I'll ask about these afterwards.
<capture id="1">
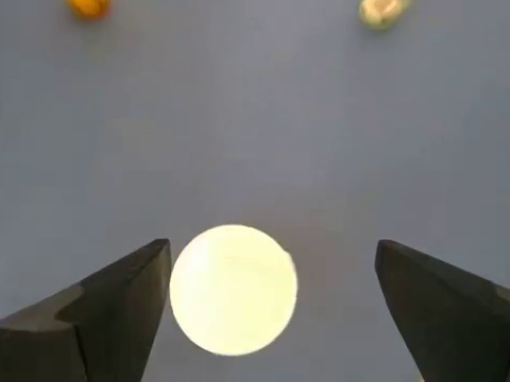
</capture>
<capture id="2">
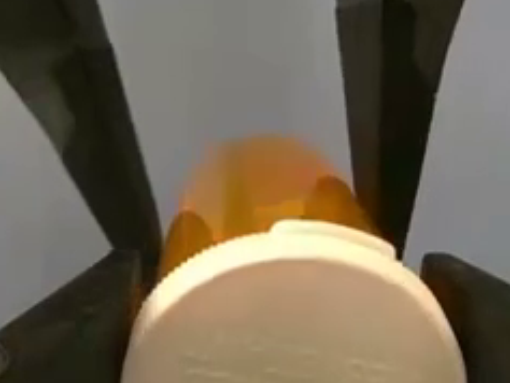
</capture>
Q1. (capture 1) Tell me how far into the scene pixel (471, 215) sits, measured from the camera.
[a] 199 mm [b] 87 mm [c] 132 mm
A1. a

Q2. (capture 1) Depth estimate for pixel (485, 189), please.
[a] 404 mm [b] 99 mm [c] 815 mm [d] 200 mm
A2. d

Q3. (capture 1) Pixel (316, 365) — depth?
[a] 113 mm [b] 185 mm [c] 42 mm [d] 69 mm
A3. b

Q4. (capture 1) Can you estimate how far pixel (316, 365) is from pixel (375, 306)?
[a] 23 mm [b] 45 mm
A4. b

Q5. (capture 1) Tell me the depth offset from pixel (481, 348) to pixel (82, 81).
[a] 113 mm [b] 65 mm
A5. a

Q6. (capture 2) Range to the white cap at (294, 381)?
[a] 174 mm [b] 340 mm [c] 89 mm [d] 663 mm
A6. c

